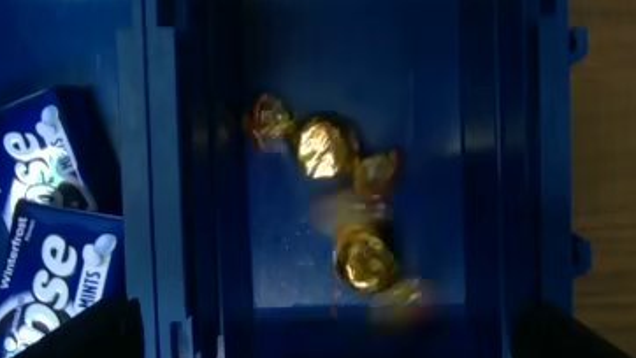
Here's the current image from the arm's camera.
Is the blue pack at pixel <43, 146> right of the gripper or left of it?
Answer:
left
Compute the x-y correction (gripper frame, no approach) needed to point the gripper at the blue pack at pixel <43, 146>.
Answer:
3.9 inches left / 1.0 inches down
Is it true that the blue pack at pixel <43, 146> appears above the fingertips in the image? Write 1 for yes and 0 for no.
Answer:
1
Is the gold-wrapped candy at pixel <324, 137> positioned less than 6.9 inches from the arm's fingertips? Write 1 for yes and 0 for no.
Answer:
1
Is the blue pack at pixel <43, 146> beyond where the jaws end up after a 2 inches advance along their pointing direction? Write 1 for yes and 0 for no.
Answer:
1
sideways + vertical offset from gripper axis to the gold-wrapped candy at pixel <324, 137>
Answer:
0.2 inches left / 1.0 inches down
